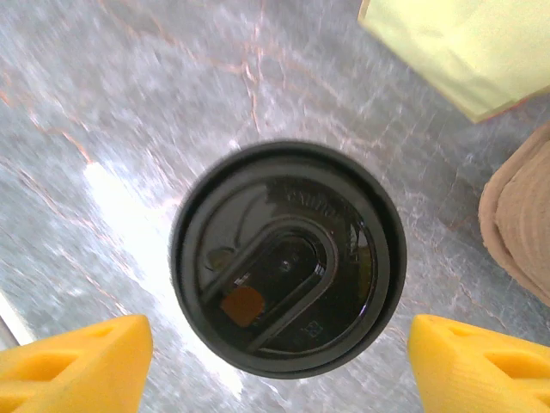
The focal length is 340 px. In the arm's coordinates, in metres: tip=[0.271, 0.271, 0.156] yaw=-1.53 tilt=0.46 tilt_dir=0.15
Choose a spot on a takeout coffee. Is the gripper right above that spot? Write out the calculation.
Takeout coffee: at (288, 258)
Going straight down, the gripper lands at: (283, 307)
Error right in the image ≈ 0.002 m
Error up in the image ≈ 0.016 m
Image right, in the arm's axes = (cos(yaw), sin(yaw)) = (cos(-1.53), sin(-1.53)) = (0.041, -0.999)
Image up, in the arm's axes = (-sin(yaw), cos(yaw)) = (0.999, 0.041)
Move = error right × image right + error up × image up = 0.002 × (0.041, -0.999) + 0.016 × (0.999, 0.041) = (0.016, -0.001) m
Goal = tip + move = (0.271, 0.271) + (0.016, -0.001) = (0.287, 0.270) m
Length of the move = √(0.016² + (-0.001)²) = 0.016 m
Lined up (within 0.02 m)? 0.016 < 0.02, so yes
